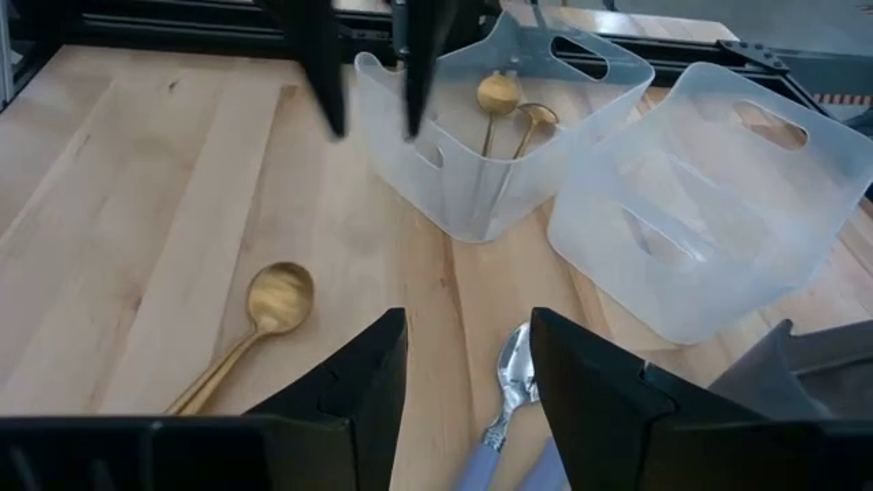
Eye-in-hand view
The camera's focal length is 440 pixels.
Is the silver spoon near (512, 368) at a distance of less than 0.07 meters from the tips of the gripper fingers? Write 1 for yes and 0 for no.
0
